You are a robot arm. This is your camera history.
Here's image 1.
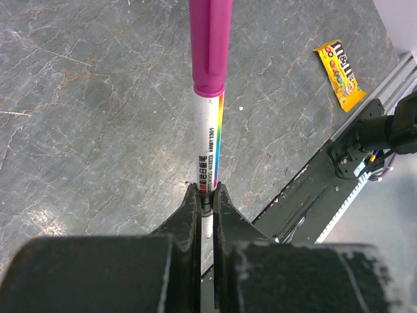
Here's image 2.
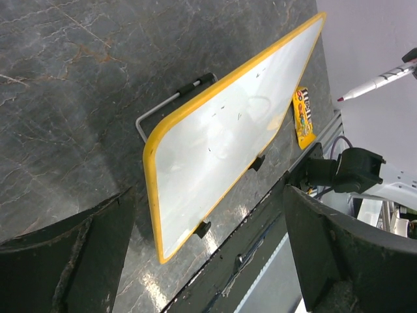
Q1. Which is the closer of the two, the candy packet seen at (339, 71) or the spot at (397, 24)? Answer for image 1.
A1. The candy packet seen at (339, 71) is closer.

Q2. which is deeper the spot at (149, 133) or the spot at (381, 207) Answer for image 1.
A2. The spot at (381, 207) is more distant.

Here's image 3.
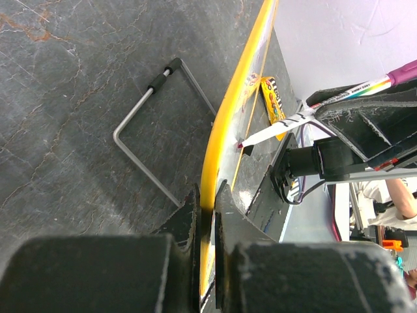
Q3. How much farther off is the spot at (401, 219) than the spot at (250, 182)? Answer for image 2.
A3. 911 millimeters behind.

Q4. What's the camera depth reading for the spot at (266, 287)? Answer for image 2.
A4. Its depth is about 493 millimeters.

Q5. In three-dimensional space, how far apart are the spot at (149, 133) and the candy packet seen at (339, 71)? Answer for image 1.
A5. Best guess: 379 millimeters.

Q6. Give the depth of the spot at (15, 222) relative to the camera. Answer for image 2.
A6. The spot at (15, 222) sits about 210 millimeters away.

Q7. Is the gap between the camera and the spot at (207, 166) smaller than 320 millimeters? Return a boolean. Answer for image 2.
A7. true

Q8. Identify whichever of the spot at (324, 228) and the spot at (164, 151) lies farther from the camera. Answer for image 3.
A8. I think the spot at (324, 228).

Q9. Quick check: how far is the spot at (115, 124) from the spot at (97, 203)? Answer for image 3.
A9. 71 millimeters

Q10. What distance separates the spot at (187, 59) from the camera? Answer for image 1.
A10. I'd estimate 364 millimeters.

